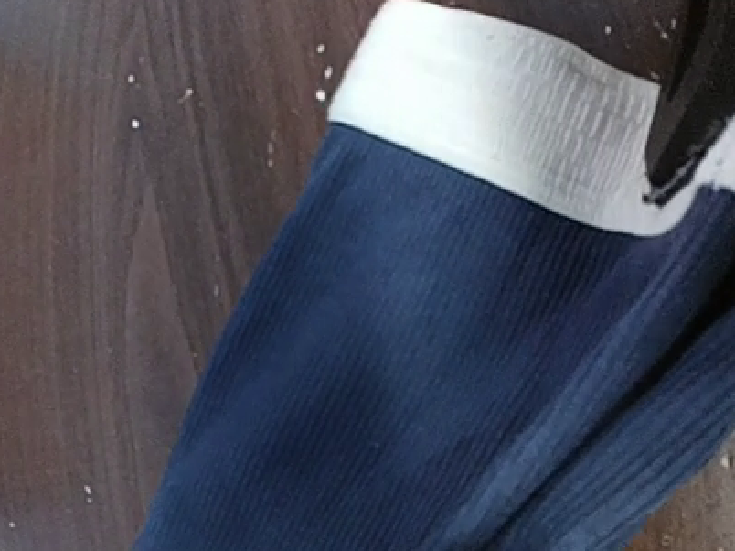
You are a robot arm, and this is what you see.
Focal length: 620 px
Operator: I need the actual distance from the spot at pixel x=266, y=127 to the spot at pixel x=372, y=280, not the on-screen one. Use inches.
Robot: ~2.7 inches
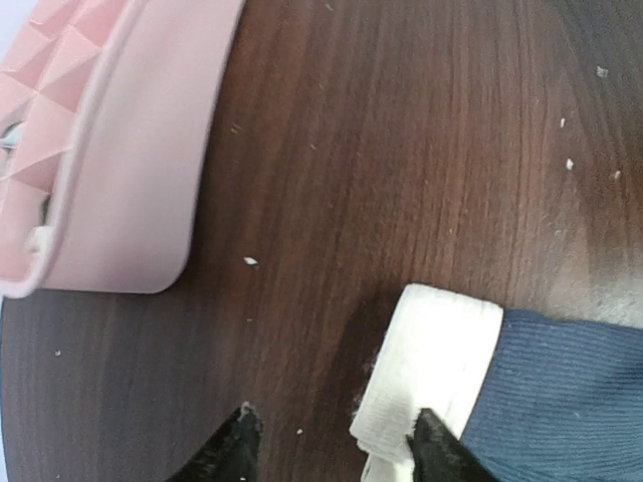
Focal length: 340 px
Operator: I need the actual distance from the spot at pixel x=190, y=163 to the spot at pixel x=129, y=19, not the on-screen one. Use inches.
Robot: ~3.0 inches
